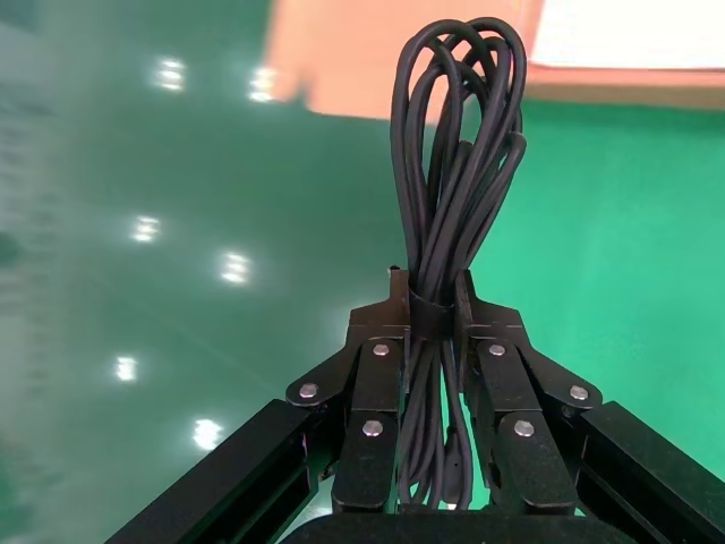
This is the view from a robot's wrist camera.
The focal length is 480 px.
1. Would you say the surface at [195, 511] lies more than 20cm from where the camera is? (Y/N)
N.
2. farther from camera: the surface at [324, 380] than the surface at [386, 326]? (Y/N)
N.
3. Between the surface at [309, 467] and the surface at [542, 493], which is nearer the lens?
surface at [542, 493]
